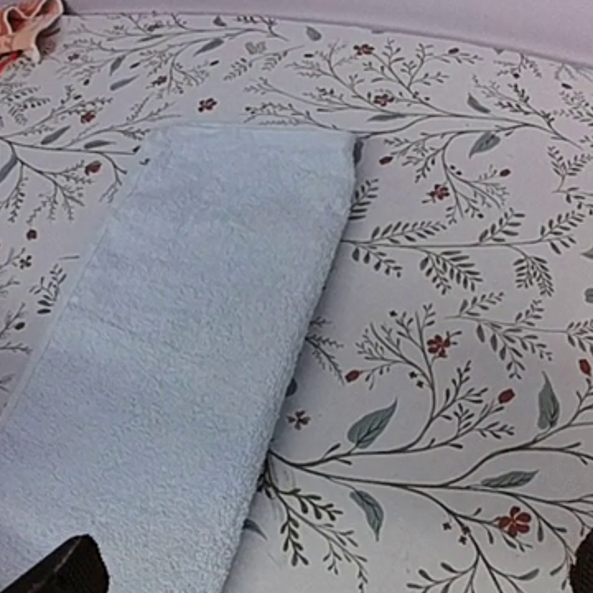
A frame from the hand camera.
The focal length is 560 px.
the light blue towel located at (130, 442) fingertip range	0.234 m
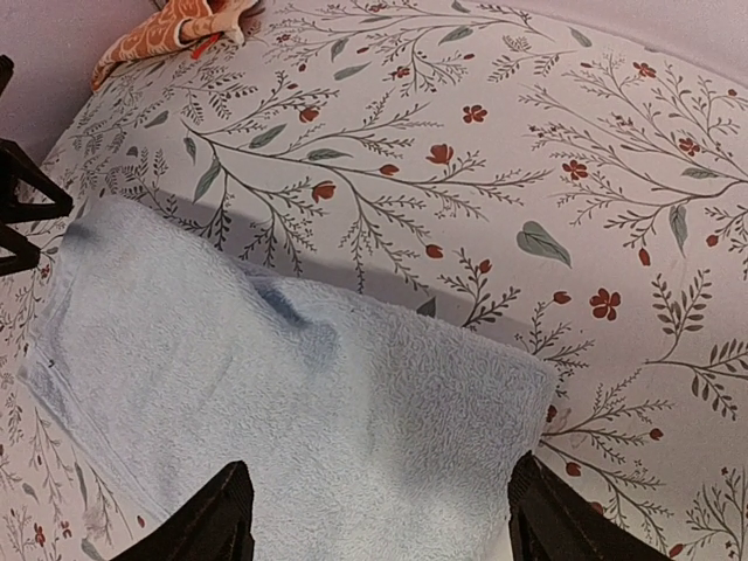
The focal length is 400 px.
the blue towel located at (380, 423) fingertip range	0.068 m
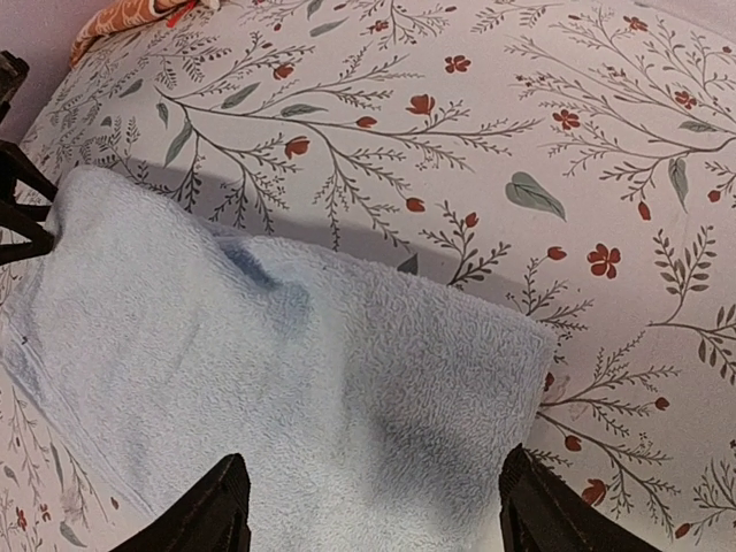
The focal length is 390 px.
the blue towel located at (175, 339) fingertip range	0.127 m
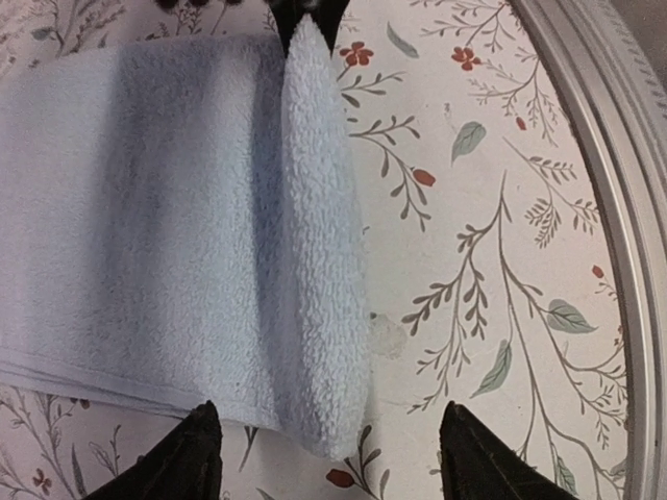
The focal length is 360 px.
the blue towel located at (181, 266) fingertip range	0.088 m
